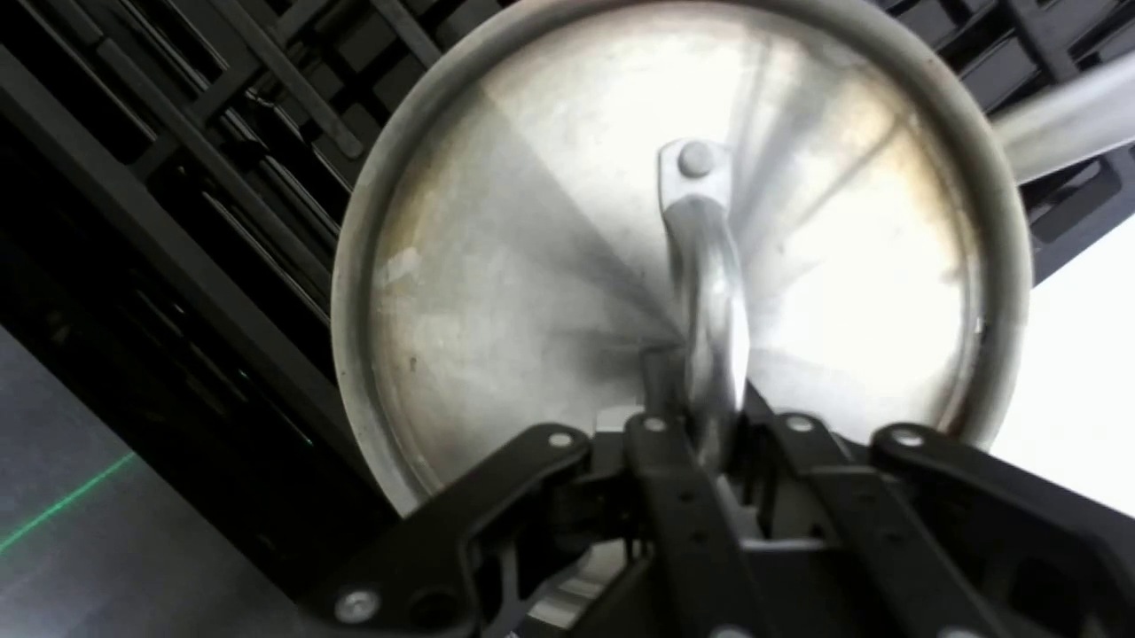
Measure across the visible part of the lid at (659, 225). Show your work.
True size ≈ 19.1 cm
Endpoints: (335, 276), (1007, 172)
Size in pixels = √((1007 - 335)² + (276 - 172)²) = 680 px
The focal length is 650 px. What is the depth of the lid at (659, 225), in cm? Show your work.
Distance = focal length × true size / size in pixels = 650 × 19.1 / 680 = 18.3 cm
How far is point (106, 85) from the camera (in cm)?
28.7
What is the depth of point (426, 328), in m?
0.20
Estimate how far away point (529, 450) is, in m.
0.12
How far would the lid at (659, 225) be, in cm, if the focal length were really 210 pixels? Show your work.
Distance = focal length × true size / size in pixels = 210 × 19.1 / 680 = 5.9 cm
